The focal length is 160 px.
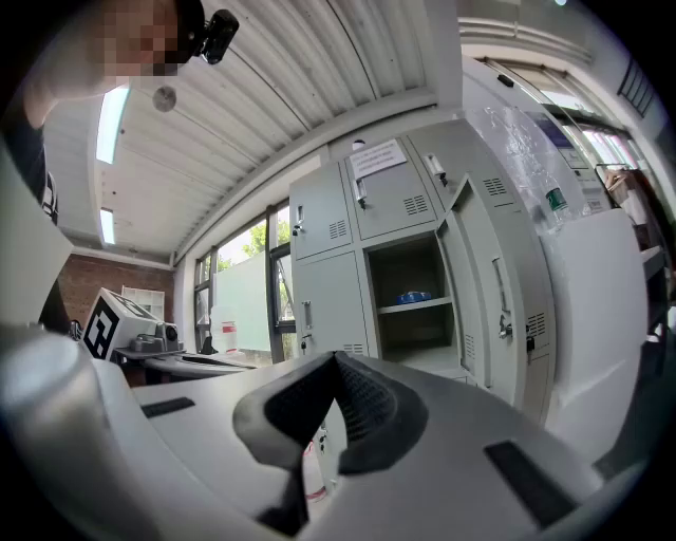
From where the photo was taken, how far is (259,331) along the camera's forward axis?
69.64 inches

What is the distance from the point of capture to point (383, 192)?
534 millimetres

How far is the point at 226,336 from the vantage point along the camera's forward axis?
1.248m

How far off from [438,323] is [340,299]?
0.557 metres

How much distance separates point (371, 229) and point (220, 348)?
160.2 centimetres

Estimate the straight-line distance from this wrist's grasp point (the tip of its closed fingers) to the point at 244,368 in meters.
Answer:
0.100

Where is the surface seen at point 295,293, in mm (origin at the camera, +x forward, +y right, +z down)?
(639, -174, 85)

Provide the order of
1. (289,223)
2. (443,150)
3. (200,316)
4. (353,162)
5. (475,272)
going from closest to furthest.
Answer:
(475,272)
(443,150)
(353,162)
(289,223)
(200,316)

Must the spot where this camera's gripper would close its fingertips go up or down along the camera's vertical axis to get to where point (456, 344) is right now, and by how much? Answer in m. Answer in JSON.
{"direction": "down", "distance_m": 0.207}

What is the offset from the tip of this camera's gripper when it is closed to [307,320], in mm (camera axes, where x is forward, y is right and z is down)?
(487, -107, 132)

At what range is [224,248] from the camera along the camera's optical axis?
98.76 inches

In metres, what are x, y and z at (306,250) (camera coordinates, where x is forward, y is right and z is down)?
(0.646, -0.127, -0.089)

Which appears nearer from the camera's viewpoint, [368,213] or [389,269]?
[368,213]

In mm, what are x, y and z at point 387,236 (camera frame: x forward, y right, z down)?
(508, 164, -120)

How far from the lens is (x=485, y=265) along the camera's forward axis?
24.0 centimetres

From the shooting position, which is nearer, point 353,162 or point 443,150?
point 443,150

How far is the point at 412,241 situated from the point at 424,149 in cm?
37.1

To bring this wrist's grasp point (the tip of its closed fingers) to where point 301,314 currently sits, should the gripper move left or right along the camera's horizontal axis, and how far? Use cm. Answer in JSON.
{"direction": "left", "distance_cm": 13.5}

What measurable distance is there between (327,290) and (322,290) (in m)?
0.022

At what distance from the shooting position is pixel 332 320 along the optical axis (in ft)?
1.804

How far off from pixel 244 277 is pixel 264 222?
0.813 metres

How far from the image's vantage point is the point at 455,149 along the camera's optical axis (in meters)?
0.424

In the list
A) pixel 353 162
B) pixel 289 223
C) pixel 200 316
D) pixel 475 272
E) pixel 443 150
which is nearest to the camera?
pixel 475 272

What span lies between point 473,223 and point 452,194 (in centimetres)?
25.2

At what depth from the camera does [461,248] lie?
30.7cm

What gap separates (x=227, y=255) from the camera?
7.931 ft

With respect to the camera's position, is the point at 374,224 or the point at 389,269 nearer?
the point at 374,224
